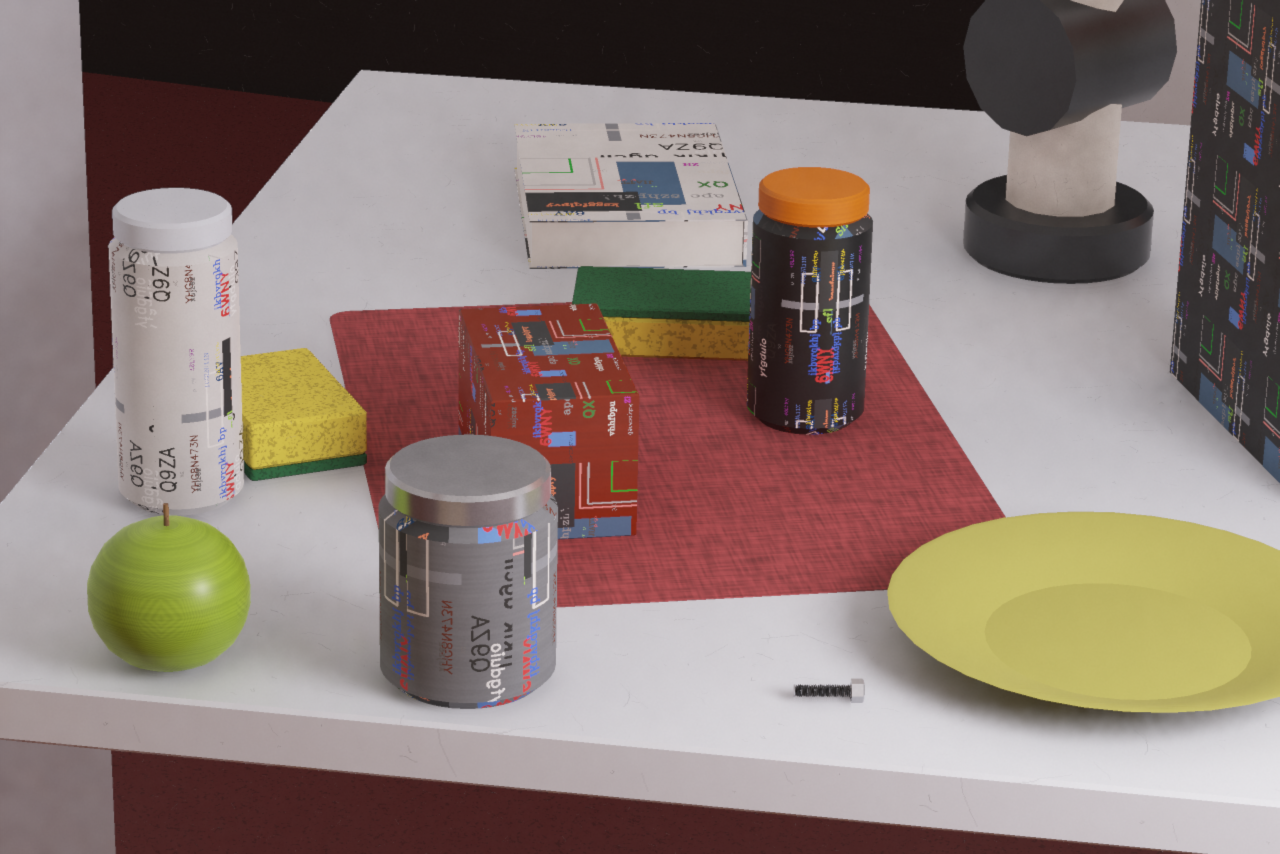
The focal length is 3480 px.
<question>Is distance camera to the surface at x=1135, y=171 smaller than 3 m?
A) No B) Yes</question>
<answer>B</answer>
<question>How far back from the lens is the book at pixel x=628, y=196?
A) 1.06 m B) 0.54 m C) 2.08 m D) 0.27 m</question>
<answer>C</answer>
<question>What is the distance between the camera and the surface at x=389, y=543?
A) 1.51 m B) 0.76 m</question>
<answer>A</answer>
<question>how far away is the surface at x=389, y=543 from the box at pixel x=557, y=406
A) 0.26 m B) 0.18 m C) 0.13 m D) 0.37 m</question>
<answer>B</answer>
<question>From the camera, how far is the surface at x=366, y=422?
A) 3.34 m B) 6.33 m C) 1.77 m</question>
<answer>C</answer>
<question>Is the box at pixel x=557, y=406 at less than 0.9 m from the camera?
A) No B) Yes</question>
<answer>A</answer>
<question>what is distance of the surface at x=643, y=274 to the camera
A) 1.96 m B) 0.91 m</question>
<answer>A</answer>
